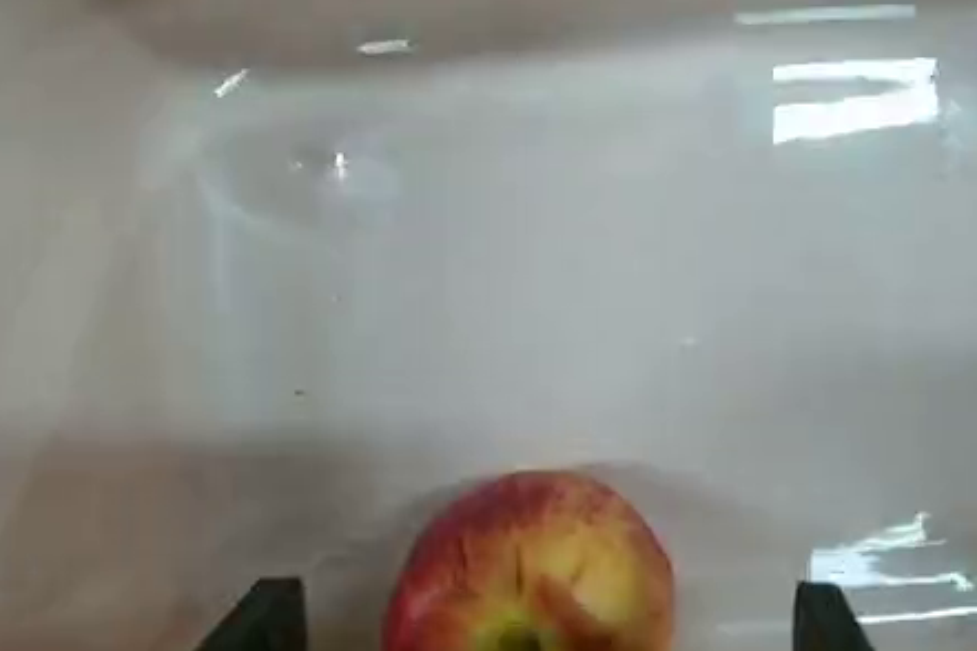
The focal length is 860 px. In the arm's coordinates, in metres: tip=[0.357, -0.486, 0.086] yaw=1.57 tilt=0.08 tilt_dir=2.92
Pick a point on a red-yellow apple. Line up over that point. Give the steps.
Red-yellow apple: at (530, 621)
Spot straight below the gripper: (560, 549)
Gap right in the image ≈ -0.006 m
Gap up in the image ≈ -0.013 m
Image right, in the arm's axes = (cos(yaw), sin(yaw)) = (cos(1.57), sin(1.57)) = (0.001, 1.000)
Image up, in the arm's axes = (-sin(yaw), cos(yaw)) = (-1.000, 0.001)
Move = gap right × image right + gap up × image up = -0.006 × (0.001, 1.000) + (-0.013) × (-1.000, 0.001) = (0.013, -0.006) m
Target = tip + move = (0.357, -0.486) + (0.013, -0.006) = (0.370, -0.492) m
Length of the move = √(0.013² + (-0.006)²) = 0.014 m
Already lined up (within 0.02 m)? 0.014 < 0.02, so yes
